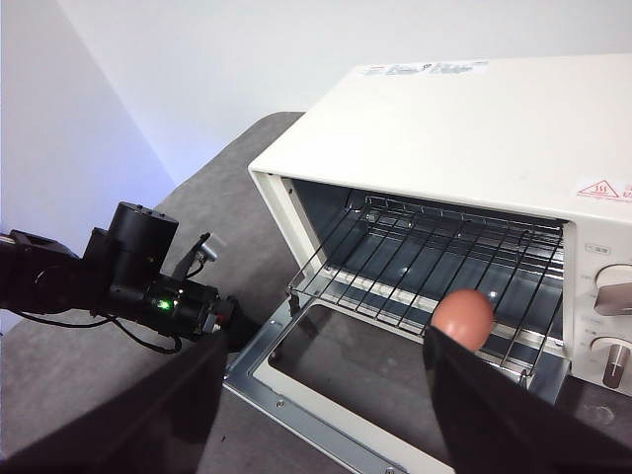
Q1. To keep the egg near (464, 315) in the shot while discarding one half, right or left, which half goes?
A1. left

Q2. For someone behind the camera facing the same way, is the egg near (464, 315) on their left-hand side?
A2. no

